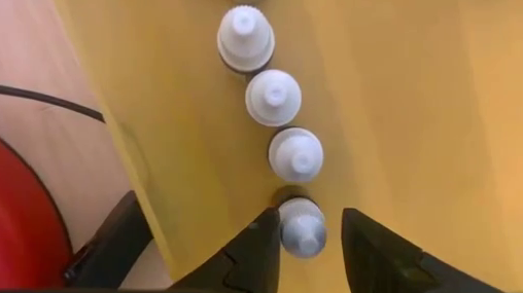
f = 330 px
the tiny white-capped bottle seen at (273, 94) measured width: 1.6 cm
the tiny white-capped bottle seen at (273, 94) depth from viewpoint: 9.3 cm
